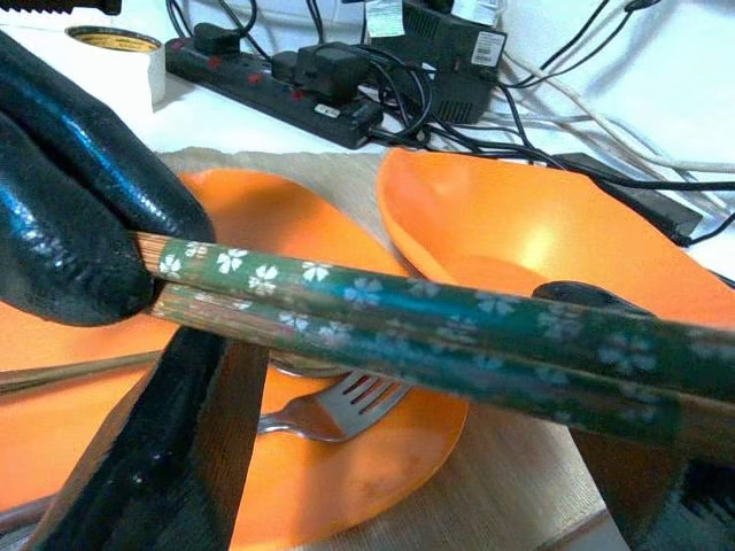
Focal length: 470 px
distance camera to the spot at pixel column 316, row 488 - 149 mm
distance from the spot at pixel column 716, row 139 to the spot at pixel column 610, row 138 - 87 mm
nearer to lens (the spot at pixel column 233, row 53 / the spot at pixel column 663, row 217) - the spot at pixel column 663, row 217
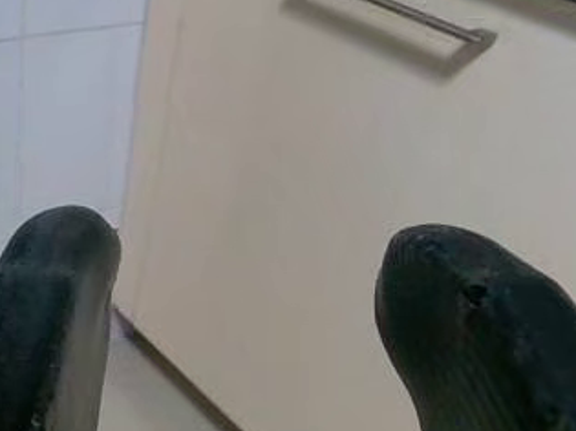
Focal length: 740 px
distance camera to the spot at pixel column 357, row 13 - 703 mm
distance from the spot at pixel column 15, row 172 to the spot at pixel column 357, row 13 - 459 mm
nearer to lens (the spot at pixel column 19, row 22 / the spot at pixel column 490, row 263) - the spot at pixel column 490, row 263
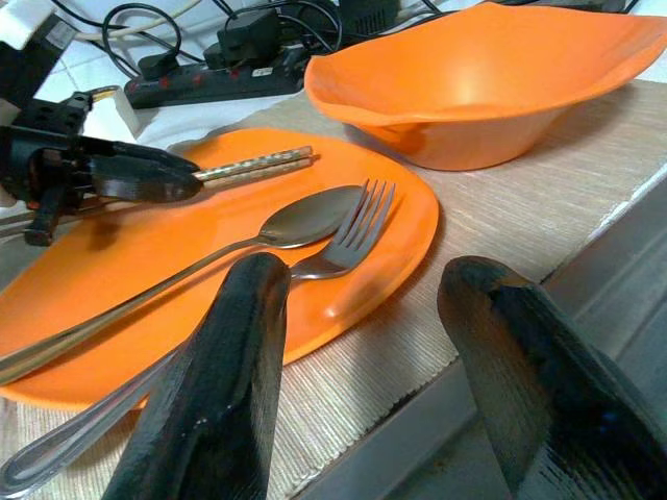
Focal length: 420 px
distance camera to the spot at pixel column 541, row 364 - 64 mm
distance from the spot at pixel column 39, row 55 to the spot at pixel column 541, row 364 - 250 mm
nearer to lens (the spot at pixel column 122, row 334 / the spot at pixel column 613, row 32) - the spot at pixel column 122, row 334
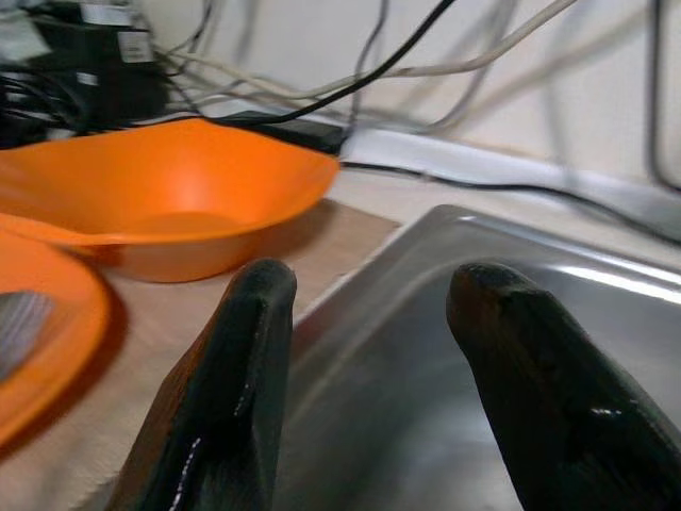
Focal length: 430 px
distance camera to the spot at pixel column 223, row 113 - 517 mm
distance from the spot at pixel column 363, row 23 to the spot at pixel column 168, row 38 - 298 mm
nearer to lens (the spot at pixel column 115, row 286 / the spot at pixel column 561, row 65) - the spot at pixel column 115, row 286
